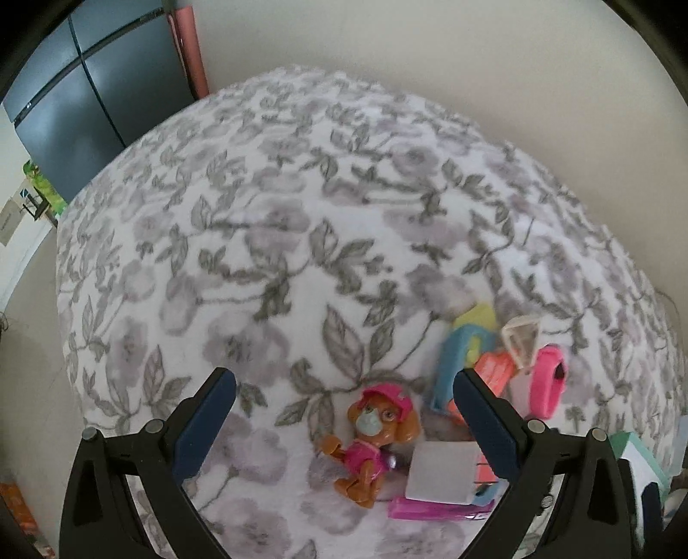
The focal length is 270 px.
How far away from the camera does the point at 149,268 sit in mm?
222

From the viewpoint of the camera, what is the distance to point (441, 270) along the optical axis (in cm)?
21.4

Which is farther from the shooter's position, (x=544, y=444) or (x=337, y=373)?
(x=337, y=373)

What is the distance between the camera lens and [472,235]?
0.707 ft

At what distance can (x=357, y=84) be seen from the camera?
0.390 metres

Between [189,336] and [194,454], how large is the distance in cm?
15.2

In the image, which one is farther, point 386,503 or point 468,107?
point 468,107

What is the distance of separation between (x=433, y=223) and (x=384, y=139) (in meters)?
0.163

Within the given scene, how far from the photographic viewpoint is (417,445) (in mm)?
144

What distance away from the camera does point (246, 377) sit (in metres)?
0.179

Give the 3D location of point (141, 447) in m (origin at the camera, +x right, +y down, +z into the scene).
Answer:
(-0.058, 0.044, 0.050)

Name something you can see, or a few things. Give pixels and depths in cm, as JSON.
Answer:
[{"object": "floral bed cover", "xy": [258, 258], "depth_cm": 22.1}]

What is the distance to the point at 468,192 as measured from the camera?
10.05 inches

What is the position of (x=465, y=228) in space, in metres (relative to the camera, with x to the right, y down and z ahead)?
(0.111, -0.060, 0.216)

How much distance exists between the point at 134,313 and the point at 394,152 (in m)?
0.339

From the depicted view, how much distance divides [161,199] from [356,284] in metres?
0.278

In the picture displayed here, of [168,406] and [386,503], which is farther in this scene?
[168,406]

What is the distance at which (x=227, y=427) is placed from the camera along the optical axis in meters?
0.163
